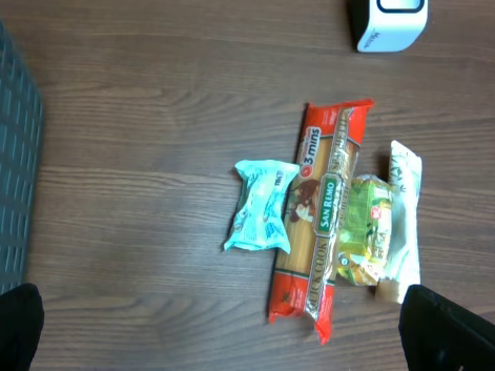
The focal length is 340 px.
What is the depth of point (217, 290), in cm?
43.6
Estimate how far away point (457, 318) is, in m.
0.070
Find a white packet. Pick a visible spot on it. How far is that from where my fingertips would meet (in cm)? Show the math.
Where the fingertips would meet: at (212, 303), depth: about 9.5 cm
White packet: at (401, 267), depth: about 41.9 cm
Ahead = object depth - fingertip depth = 41.9 - 9.5 = 32.4 cm
Right of the fingertips: about 23.0 cm
Down from the fingertips: about 7.1 cm
Total distance = sqrt(ahead^2 + right^2 + down^2) = sqrt(32.4^2 + 23.0^2 + 7.1^2) = 40.4 cm
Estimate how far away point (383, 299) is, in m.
0.429
